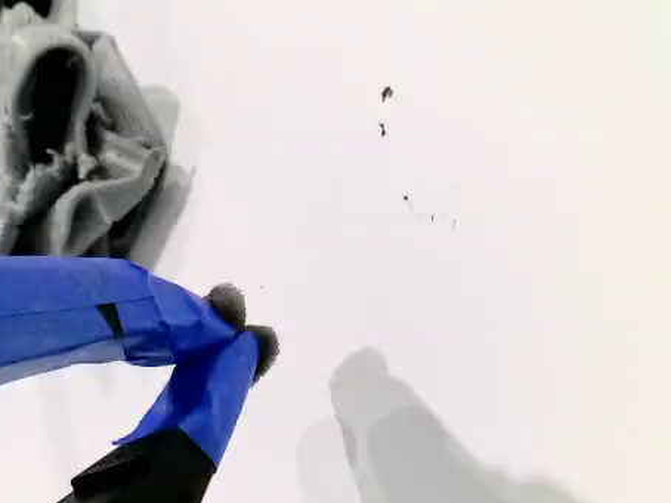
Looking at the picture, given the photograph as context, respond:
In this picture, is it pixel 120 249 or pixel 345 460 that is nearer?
pixel 345 460

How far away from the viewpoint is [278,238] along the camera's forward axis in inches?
7.22

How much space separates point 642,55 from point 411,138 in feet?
0.164

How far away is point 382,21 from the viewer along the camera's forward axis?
0.164 metres

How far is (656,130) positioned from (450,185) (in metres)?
0.041

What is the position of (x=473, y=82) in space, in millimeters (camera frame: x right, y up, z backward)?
(28, 34, -137)

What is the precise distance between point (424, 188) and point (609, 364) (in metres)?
0.054

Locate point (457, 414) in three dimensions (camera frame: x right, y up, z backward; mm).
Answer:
(23, -31, -125)

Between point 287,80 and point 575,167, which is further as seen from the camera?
point 287,80

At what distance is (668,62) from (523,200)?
31mm

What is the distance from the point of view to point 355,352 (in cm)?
15.0

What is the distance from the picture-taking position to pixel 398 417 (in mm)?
136

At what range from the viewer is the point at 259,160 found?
19.9 centimetres

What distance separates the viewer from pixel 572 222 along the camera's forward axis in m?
0.115

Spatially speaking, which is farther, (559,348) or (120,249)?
(120,249)

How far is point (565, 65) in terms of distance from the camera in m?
0.121

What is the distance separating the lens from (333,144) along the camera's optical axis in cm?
17.1
